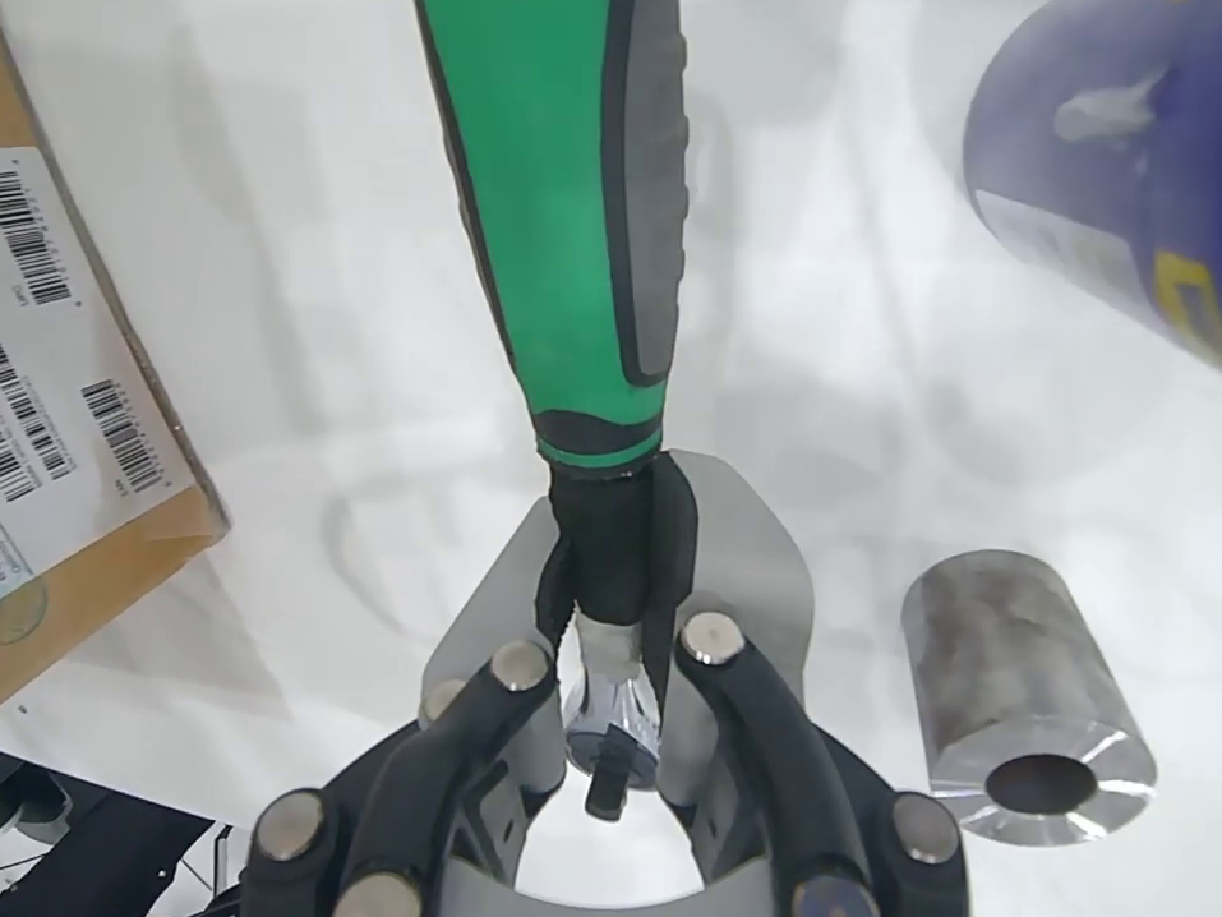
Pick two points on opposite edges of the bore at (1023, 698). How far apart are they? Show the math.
True size ≈ 3.9 cm
Edge pixels: (925, 748), (1104, 658)
Apparent size = sqrt((1104 - 925)^2 + (748 - 658)^2) = 200 px
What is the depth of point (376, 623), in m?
0.22
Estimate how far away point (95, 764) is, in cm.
36.0
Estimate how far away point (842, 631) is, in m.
0.17
